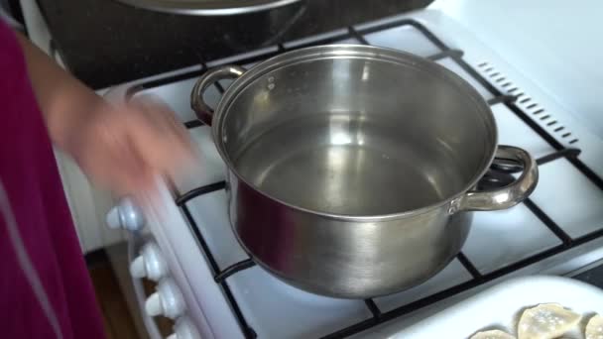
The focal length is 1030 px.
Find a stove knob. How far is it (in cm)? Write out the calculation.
Location: (166, 300)
Edge pixels: (156, 315), (175, 282)
Size in pixels = sqrt((175 - 156)^2 + (315 - 282)^2) = 38 px
Real size ≈ 3.3 cm
Distance = focal length * real size / size in pixels = 1030 * 3.3 / 38 = 89.4 cm
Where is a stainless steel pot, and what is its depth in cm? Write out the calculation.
Location: (355, 167)
Edge pixels: (215, 140), (528, 193)
Size in pixels = sqrt((528 - 215)^2 + (193 - 140)^2) = 317 px
Real size ≈ 28.9 cm
Distance = focal length * real size / size in pixels = 1030 * 28.9 / 317 = 93.9 cm
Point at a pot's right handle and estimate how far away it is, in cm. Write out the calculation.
Location: (508, 190)
Edge pixels: (465, 210), (534, 160)
Size in pixels = sqrt((534 - 465)^2 + (210 - 160)^2) = 85 px
Real size ≈ 6.7 cm
Distance = focal length * real size / size in pixels = 1030 * 6.7 / 85 = 81.2 cm
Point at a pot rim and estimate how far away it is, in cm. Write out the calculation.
Location: (366, 56)
Edge pixels: (221, 97), (497, 131)
Size in pixels = sqrt((497 - 221)^2 + (131 - 97)^2) = 278 px
Real size ≈ 25.3 cm
Distance = focal length * real size / size in pixels = 1030 * 25.3 / 278 = 93.7 cm
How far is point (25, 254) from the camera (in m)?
0.776
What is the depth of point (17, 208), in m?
0.759
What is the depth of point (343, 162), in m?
0.968
